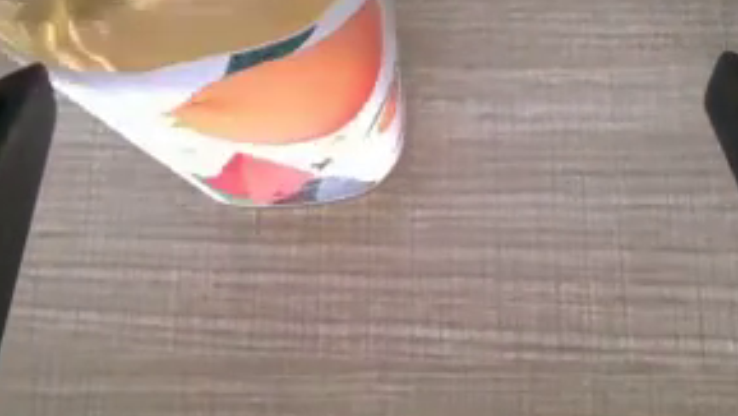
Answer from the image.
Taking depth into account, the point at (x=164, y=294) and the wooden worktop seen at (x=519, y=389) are 109 mm apart.
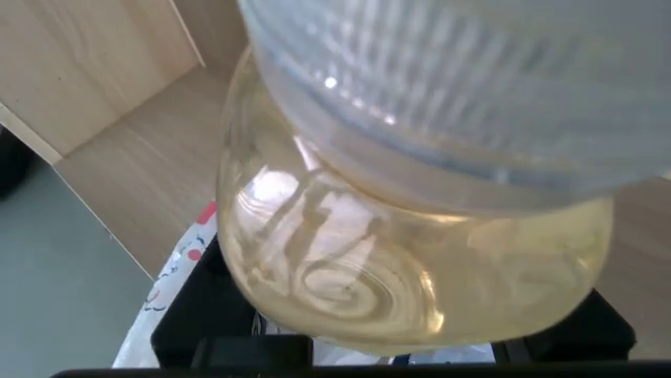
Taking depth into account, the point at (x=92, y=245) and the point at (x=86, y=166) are 993 mm apart.
